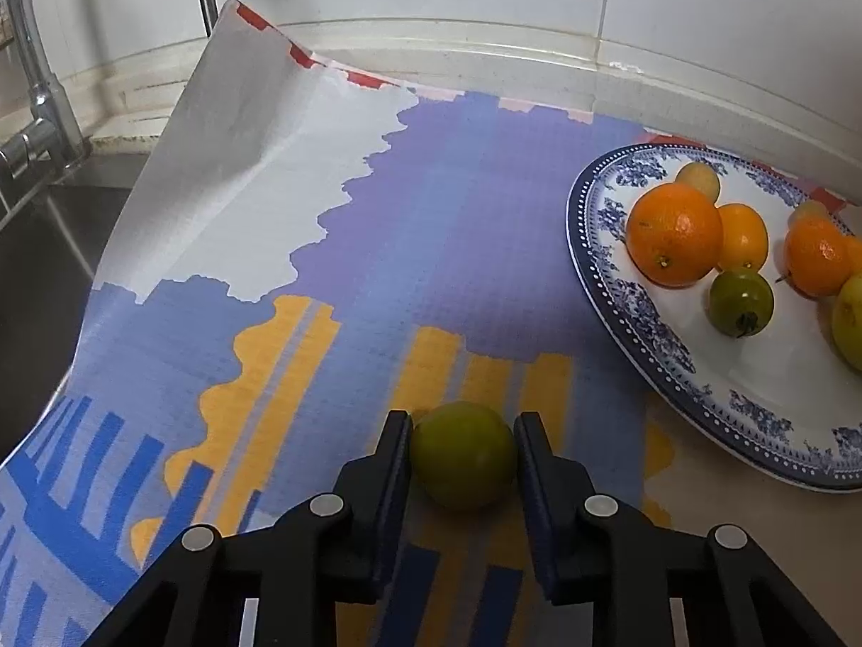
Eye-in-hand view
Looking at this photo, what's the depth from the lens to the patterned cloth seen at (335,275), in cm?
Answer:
17.4 cm
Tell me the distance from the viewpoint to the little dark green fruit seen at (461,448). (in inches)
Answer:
4.1 in
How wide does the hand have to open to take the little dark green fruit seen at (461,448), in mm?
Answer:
27 mm
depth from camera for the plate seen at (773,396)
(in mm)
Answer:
135 mm
